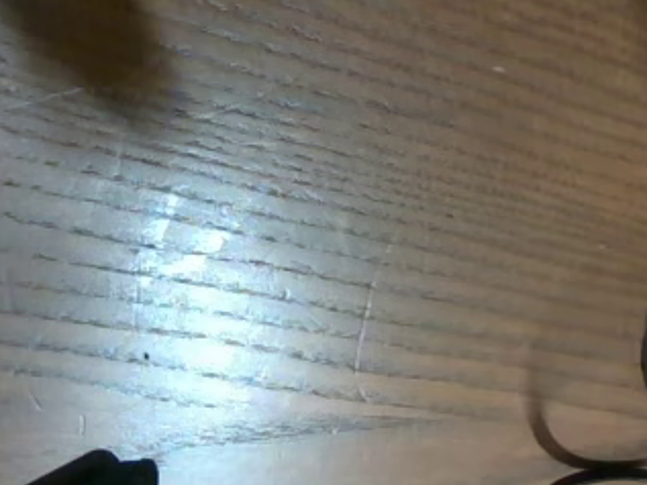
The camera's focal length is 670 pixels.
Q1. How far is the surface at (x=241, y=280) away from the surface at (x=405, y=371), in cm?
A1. approx. 5.1 cm

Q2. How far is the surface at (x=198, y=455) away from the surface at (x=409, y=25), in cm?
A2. approx. 11.8 cm

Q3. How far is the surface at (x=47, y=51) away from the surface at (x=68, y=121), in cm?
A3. approx. 1.2 cm

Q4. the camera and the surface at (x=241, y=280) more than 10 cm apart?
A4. yes

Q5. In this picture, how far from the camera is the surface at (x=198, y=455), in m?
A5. approx. 0.177 m

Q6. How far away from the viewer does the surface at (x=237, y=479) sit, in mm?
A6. approx. 184 mm

